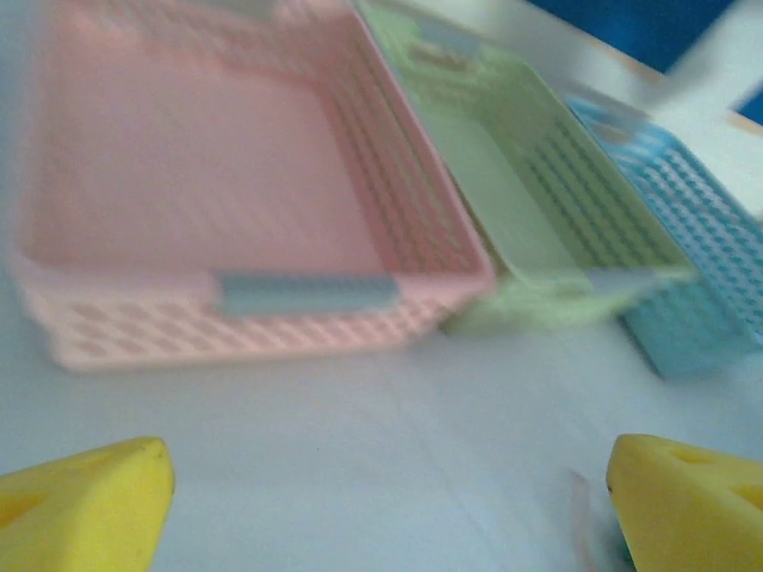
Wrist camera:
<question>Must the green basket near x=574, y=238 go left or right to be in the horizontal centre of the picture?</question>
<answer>Left</answer>
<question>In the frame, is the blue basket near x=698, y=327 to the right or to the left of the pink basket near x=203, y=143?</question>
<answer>Right</answer>
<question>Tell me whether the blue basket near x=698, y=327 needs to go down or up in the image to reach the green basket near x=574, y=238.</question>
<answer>Up</answer>
